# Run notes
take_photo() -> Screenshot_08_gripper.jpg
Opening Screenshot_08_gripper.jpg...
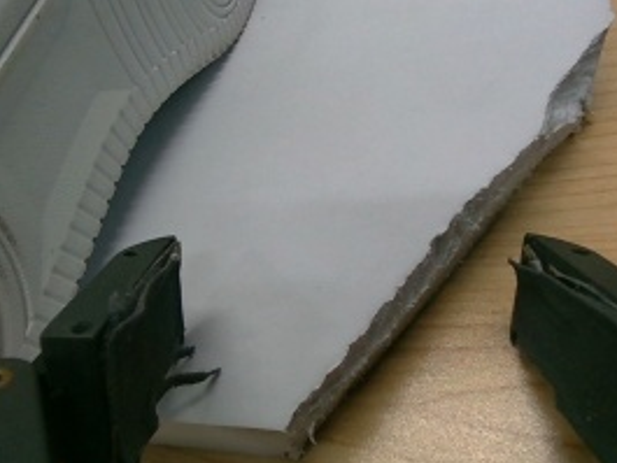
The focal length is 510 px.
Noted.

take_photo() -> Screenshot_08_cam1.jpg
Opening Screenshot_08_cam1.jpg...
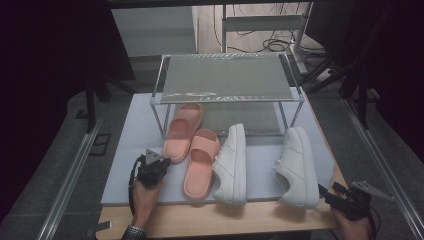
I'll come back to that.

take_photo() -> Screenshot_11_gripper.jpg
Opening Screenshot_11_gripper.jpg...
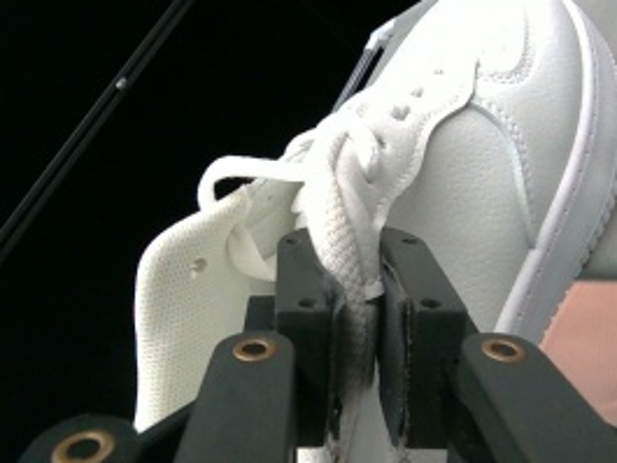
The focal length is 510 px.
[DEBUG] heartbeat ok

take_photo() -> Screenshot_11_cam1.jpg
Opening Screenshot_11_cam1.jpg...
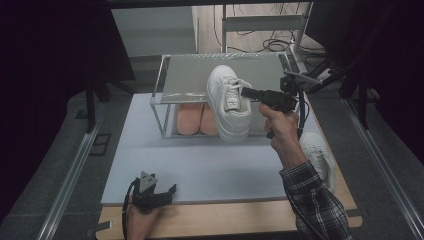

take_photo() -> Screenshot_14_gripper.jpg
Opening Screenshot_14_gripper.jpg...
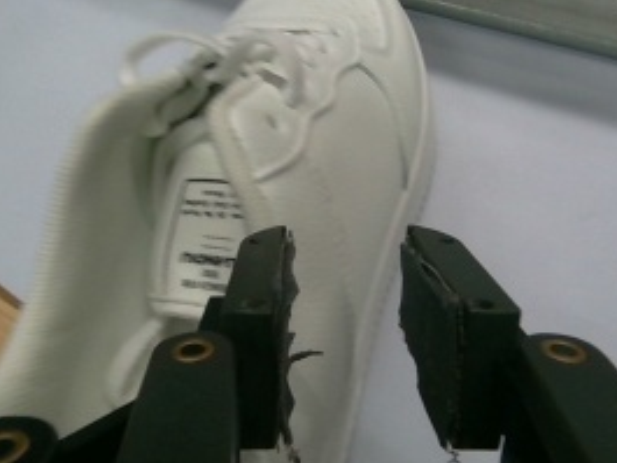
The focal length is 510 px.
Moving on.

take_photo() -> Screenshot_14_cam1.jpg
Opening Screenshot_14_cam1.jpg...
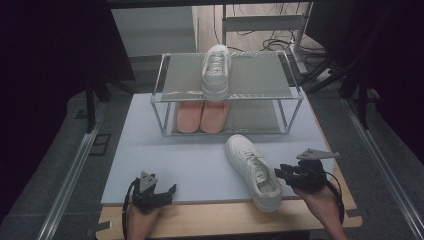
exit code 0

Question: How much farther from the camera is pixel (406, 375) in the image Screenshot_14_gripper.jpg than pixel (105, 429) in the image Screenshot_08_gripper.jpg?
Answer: 0.120 m.

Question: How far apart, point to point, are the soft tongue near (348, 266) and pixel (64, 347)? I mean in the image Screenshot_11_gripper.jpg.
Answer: Roughly 1.132 m.

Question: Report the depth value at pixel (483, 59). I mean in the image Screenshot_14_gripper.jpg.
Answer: Roughly 0.261 m.

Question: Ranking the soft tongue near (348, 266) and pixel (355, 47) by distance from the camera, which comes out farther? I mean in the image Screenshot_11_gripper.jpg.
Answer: Pixel (355, 47).

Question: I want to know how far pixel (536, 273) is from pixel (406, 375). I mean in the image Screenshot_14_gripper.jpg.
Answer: Roughly 0.065 m.

